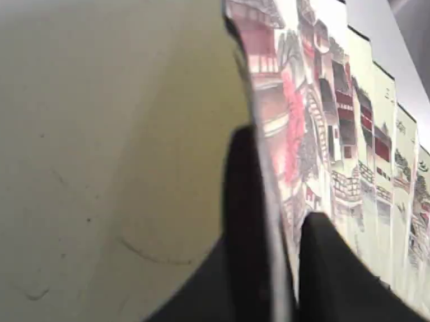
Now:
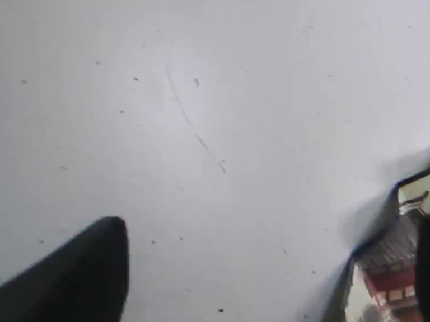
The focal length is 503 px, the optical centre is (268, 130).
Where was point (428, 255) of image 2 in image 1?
on the gripper
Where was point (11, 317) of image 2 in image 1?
on the gripper
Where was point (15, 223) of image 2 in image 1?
out of view
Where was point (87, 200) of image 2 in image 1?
out of view
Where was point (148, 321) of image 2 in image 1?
out of view
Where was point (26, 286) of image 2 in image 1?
on the gripper
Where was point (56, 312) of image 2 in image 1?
on the gripper
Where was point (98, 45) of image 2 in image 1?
out of view
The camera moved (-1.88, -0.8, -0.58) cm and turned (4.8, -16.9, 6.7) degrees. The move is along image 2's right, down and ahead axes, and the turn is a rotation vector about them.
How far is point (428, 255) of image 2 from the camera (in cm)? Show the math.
Match in image 1: it moves with the camera, so can't triangulate
Depth ≈ 11.3 cm
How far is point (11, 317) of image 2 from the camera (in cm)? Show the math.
Match in image 1: it moves with the camera, so can't triangulate
Depth ≈ 7.3 cm
